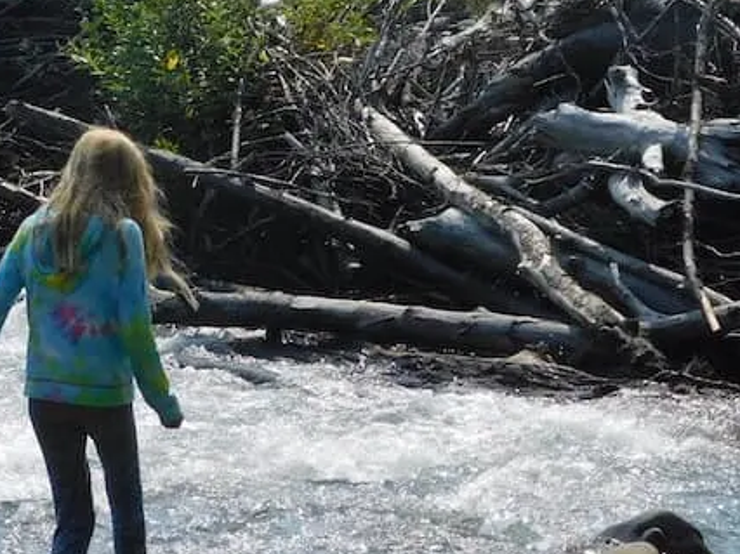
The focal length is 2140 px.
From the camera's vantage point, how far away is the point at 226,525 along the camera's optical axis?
8.96 metres

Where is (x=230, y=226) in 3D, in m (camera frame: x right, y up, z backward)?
(-0.94, 0.34, -14.36)

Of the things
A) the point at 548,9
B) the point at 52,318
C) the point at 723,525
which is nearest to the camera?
the point at 52,318

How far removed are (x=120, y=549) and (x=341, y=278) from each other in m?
6.77

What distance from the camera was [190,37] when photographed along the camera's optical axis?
585 inches

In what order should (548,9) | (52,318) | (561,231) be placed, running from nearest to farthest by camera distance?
(52,318) < (561,231) < (548,9)

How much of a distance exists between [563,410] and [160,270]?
4257 mm

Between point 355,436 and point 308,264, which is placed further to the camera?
point 308,264

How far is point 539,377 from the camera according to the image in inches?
456

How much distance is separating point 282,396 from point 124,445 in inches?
181

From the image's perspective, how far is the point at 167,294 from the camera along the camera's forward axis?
517 inches

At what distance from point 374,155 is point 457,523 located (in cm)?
496

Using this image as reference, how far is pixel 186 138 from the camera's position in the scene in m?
14.9

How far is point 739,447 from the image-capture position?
404 inches

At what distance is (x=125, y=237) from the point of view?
22.4 feet

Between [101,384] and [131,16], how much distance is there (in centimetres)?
874

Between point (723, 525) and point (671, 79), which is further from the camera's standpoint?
point (671, 79)

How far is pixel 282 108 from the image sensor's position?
14.6 metres

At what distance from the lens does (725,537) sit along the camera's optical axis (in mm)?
8913

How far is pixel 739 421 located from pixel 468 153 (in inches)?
153

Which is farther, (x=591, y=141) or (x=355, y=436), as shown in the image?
(x=591, y=141)

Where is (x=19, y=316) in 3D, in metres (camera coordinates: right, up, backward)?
(-2.35, -0.27, -14.36)

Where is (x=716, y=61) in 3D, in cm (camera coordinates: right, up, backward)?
(217, 135, -1344)
